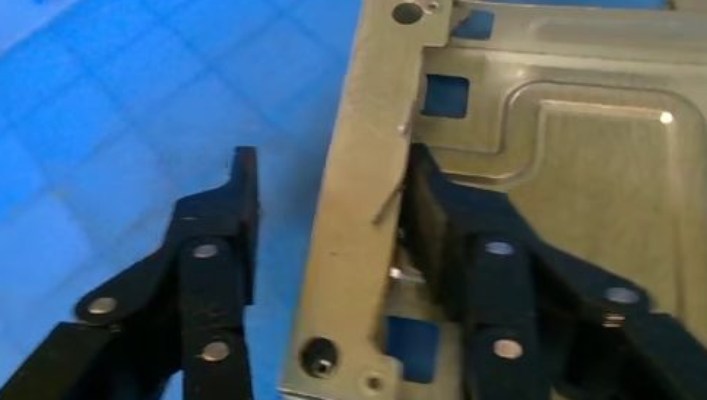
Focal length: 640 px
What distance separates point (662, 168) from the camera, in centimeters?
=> approximately 17.4 centimeters
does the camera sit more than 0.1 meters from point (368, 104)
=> yes
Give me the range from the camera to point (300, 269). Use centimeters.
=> approximately 17.7 centimeters
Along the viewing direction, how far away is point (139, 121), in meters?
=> approximately 0.205 meters
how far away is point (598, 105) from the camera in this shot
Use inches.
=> approximately 7.2 inches
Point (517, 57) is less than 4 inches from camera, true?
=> no
